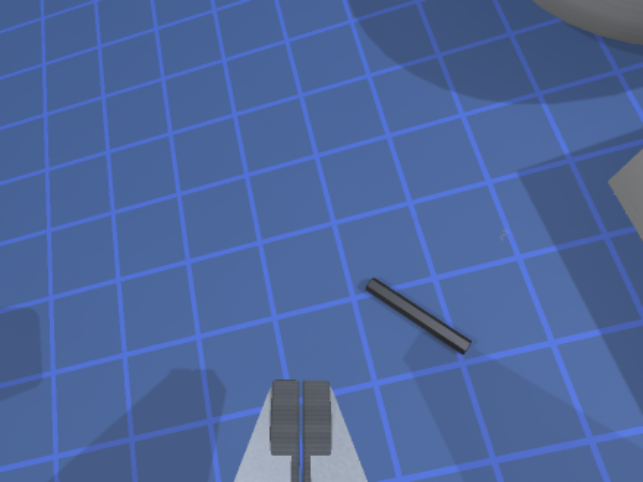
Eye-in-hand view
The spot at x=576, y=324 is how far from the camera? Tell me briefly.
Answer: Approximately 0.169 m.
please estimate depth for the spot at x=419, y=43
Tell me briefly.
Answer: Roughly 0.206 m from the viewpoint.
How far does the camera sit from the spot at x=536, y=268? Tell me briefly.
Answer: I'd say 0.175 m.
